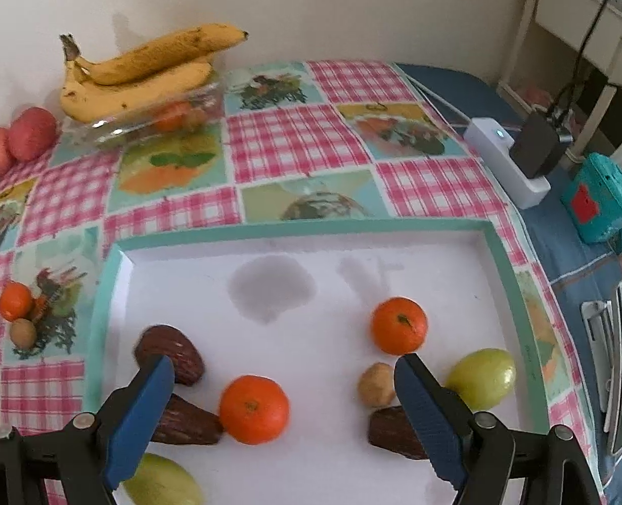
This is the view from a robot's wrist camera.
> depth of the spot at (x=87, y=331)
18.7 cm
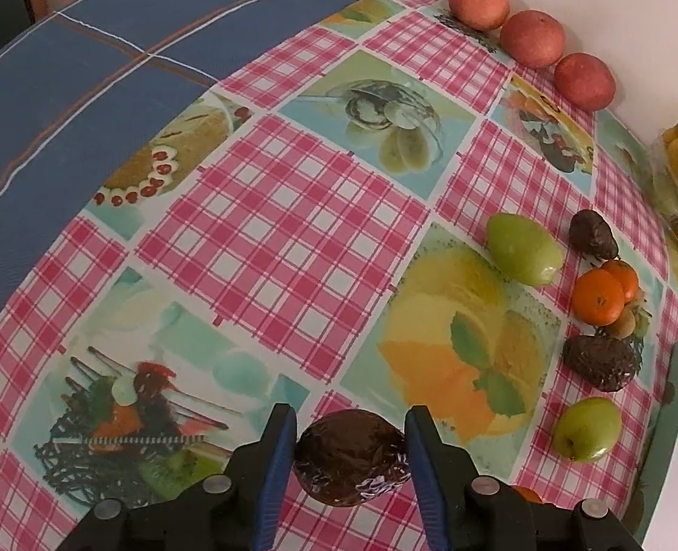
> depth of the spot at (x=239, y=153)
21.3 cm
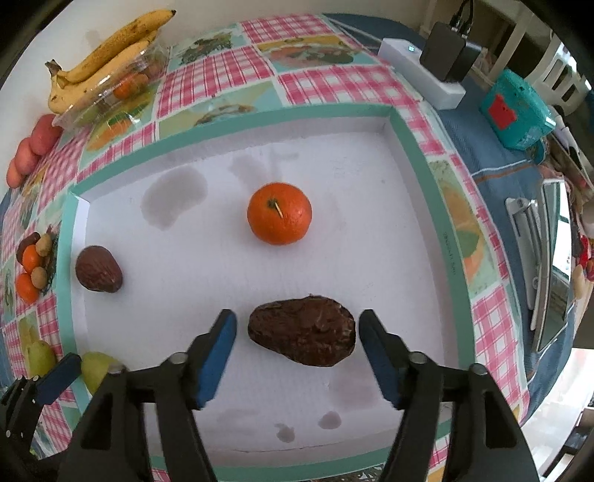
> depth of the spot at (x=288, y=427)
11.8 cm
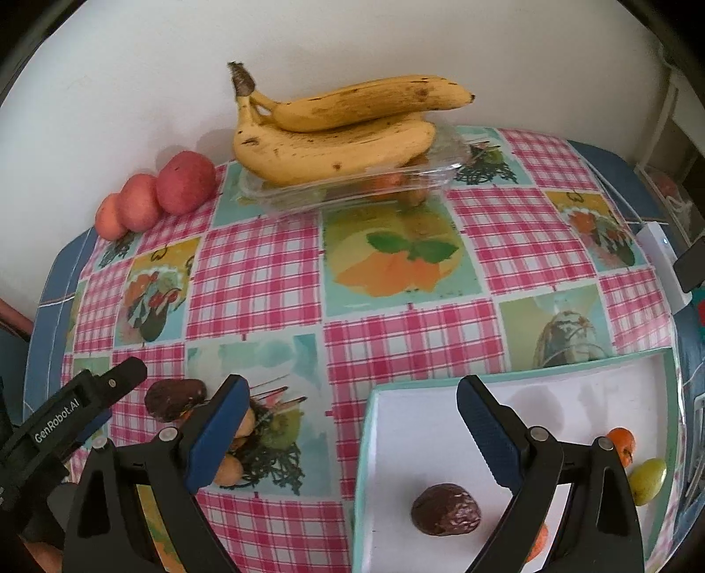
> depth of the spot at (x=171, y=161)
23.8 cm
